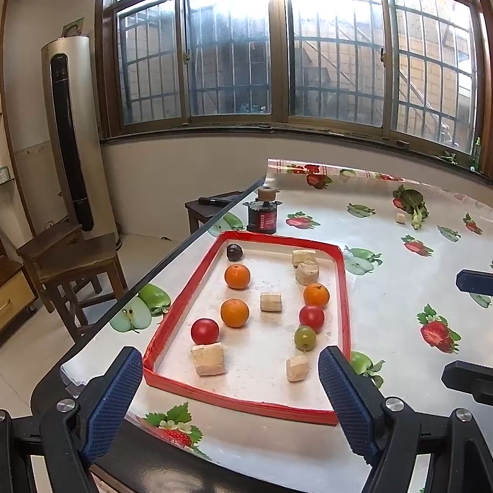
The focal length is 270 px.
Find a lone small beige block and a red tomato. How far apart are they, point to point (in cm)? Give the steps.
Lone small beige block: at (270, 302), depth ≈ 33.1 cm
Red tomato: at (205, 330), depth ≈ 29.0 cm
Offset across the image ≈ 8.2 cm
Depth offset = 33.1 − 29.0 = 4.1 cm
Straight-line distance = √(offset across the image² + depth offset²) = √(8.2² + 4.1²) = 9.2 cm
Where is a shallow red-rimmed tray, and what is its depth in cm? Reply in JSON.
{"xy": [182, 297], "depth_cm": 33.5}
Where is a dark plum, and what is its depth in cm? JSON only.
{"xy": [233, 252], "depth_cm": 43.1}
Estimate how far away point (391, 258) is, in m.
0.44
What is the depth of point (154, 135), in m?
1.62
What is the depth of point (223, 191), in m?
1.68
